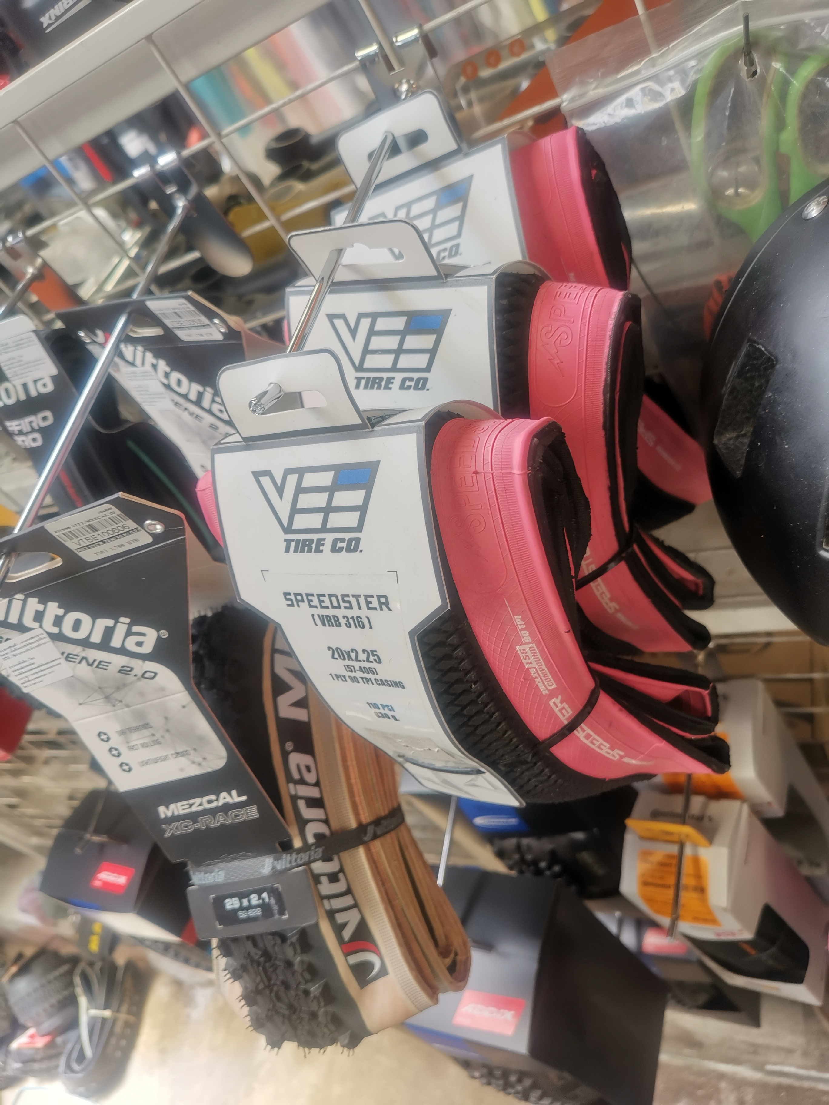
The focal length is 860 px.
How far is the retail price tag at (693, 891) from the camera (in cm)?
75.5
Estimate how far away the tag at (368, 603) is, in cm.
32.4
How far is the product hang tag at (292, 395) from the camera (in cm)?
28.1
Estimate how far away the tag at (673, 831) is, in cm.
74.3
